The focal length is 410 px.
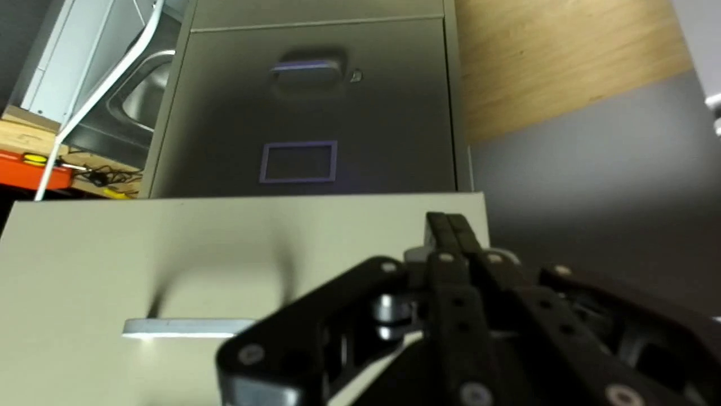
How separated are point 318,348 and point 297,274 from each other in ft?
0.615

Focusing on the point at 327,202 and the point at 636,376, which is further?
the point at 327,202

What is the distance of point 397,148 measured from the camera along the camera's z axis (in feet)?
1.543

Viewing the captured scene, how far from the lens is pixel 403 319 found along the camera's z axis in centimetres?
12.4

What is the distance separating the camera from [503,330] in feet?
0.346

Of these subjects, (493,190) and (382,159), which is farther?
(493,190)

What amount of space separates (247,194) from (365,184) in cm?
13.6

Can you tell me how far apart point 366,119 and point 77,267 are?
321mm

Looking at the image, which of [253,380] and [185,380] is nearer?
[253,380]

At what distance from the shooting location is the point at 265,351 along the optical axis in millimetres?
86

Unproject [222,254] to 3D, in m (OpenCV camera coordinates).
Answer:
(-0.097, 0.034, 0.283)

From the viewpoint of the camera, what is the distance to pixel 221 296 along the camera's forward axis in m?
0.271

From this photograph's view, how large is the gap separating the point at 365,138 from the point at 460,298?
0.394 metres

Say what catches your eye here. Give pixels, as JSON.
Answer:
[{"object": "white bent tube", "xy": [117, 73]}, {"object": "sink", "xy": [148, 96]}]

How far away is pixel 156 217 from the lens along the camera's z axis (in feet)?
0.974

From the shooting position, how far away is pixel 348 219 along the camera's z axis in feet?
0.940

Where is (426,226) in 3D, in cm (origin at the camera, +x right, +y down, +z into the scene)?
(2.5, 0.9, 16.2)

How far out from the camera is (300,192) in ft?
1.527
